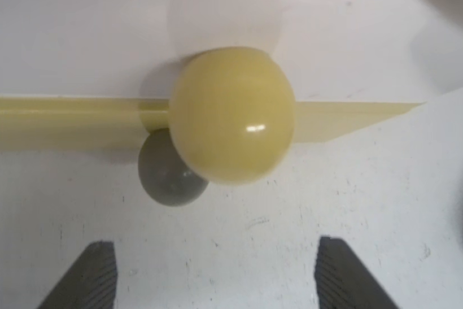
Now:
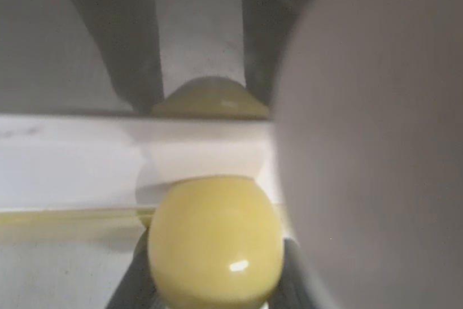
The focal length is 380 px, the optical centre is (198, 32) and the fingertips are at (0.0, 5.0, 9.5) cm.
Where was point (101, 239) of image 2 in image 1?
[103, 149]
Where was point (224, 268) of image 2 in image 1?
[242, 130]
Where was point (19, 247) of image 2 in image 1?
[21, 153]
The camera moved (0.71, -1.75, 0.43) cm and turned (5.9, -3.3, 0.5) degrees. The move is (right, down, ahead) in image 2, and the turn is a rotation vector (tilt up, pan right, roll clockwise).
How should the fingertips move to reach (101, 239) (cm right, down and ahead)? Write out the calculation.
Same point in image 1: (103, 149)
Lens distortion: small, but non-square pixels can throw off triangulation
Depth ≈ 17.0 cm
Right of the camera ≈ -4.4 cm
Down from the camera ≈ 8.7 cm
From the fingertips = (right, down, depth) - fingertips = (-4.4, 8.7, 17.0) - (0.0, 5.0, 9.5) = (-4.4, 3.7, 7.5) cm
Between the fingers? no
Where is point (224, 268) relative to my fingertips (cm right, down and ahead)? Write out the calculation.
Same point in image 1: (242, 130)
Lens distortion: small, but non-square pixels can throw off triangulation
Depth ≈ 7.9 cm
Right of the camera ≈ 0.5 cm
Down from the camera ≈ 4.6 cm
From the fingertips = (right, down, depth) - fingertips = (0.5, 4.6, 7.9) - (0.0, 5.0, 9.5) = (0.5, -0.4, -1.6) cm
Between the fingers? maybe
